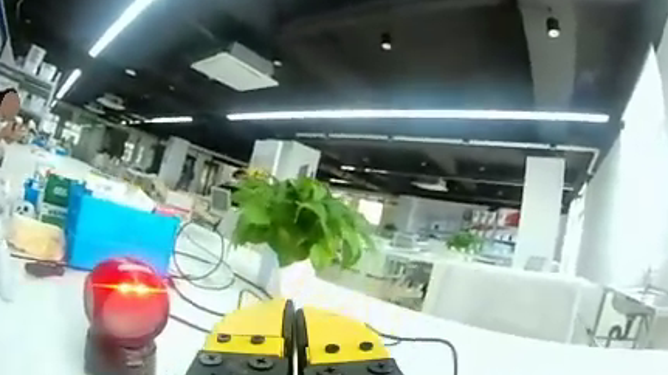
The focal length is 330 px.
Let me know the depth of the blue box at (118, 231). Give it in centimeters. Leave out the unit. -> 53.0
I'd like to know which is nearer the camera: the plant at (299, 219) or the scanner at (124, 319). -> scanner
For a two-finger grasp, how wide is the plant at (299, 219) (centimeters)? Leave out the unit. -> 20.5
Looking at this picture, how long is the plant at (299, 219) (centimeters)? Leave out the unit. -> 31.1
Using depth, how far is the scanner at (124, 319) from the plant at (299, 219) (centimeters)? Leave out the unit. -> 50.1
